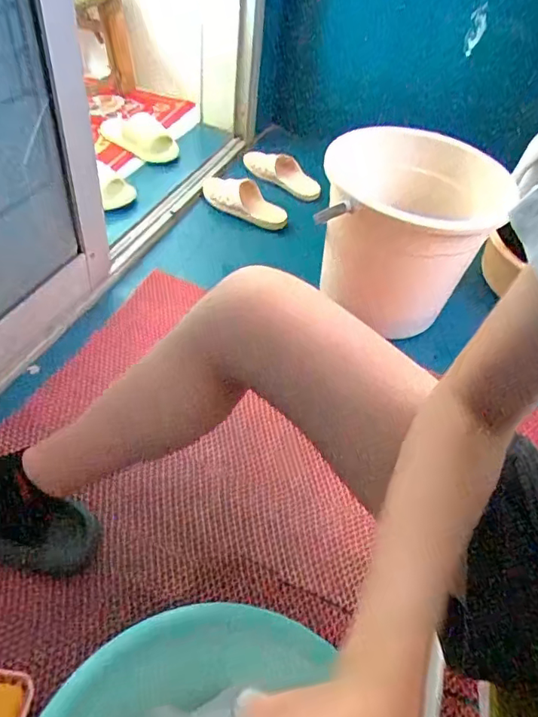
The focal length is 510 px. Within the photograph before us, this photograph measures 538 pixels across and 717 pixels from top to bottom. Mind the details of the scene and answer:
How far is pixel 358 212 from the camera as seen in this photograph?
78.9 centimetres

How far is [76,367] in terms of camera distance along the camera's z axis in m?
0.863

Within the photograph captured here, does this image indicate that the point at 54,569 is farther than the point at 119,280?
No

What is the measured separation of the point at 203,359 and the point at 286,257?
0.733 m

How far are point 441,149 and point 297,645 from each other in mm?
837

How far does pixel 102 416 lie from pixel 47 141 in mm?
384

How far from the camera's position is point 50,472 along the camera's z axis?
0.559 metres

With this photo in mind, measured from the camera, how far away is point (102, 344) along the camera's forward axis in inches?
34.11

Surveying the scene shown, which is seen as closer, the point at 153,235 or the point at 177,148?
the point at 153,235

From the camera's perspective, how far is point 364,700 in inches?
10.11

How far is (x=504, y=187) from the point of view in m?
0.895

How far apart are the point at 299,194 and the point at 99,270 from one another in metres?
0.562

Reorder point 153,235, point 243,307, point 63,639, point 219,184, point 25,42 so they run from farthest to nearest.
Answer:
point 219,184 → point 153,235 → point 63,639 → point 25,42 → point 243,307

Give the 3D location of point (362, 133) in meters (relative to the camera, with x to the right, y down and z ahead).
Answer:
(0.164, -0.396, 0.905)

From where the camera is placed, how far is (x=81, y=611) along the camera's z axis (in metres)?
0.631

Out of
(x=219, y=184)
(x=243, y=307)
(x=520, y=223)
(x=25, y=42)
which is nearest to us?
(x=520, y=223)

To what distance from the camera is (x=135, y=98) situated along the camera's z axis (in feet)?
4.329

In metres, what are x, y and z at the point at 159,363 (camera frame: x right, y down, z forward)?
(-0.111, 0.005, 0.523)

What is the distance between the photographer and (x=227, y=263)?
115.4cm

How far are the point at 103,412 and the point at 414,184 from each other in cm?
62.0

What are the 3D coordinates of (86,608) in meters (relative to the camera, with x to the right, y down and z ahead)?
(-0.224, 0.307, 0.631)

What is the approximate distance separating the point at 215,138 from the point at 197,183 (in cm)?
29.4

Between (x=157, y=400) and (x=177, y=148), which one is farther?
(x=177, y=148)
